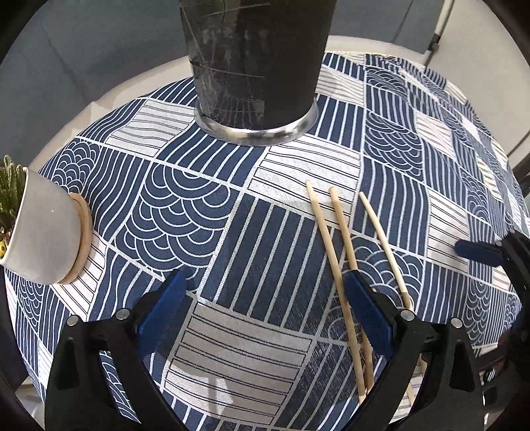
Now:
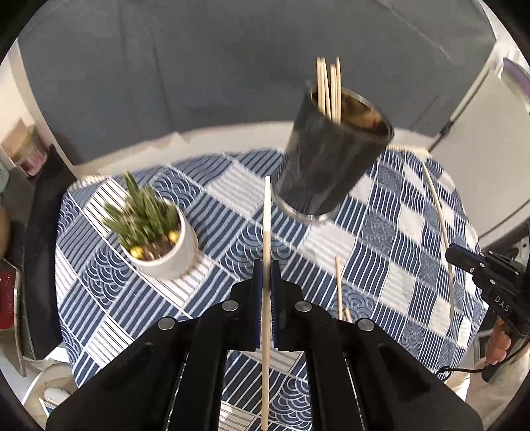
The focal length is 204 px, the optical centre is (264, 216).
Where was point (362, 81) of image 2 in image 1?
out of view
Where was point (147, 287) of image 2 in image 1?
[55, 296]
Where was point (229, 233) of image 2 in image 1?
[129, 192]
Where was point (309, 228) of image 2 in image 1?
[267, 151]
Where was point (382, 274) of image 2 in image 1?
[421, 209]
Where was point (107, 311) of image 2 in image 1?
[37, 333]
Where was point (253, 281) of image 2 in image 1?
on the gripper
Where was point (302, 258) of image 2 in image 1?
[260, 200]
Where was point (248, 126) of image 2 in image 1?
[173, 62]
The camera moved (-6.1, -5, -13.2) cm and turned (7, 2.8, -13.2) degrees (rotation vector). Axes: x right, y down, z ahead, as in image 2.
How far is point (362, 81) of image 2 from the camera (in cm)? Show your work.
Match in image 1: out of view, so can't triangulate
Estimated depth ≈ 31.6 cm
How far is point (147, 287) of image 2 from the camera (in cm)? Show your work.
Match in image 1: (55, 296)
Lens distortion: too large to triangulate
Estimated depth ≈ 21.0 cm
